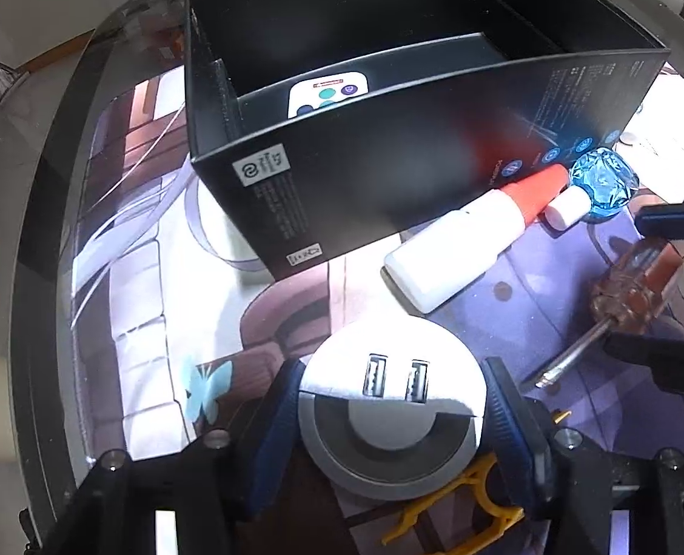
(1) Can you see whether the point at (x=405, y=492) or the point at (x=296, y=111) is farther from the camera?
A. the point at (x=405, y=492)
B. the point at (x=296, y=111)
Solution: B
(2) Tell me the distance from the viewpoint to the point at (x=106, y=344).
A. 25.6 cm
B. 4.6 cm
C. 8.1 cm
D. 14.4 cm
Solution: D
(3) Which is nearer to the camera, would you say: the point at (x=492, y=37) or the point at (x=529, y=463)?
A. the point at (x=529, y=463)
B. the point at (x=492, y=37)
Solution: A
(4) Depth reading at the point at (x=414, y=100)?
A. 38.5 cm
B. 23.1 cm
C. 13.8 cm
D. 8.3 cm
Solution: D
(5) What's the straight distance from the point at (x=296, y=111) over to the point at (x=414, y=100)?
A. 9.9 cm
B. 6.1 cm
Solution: A
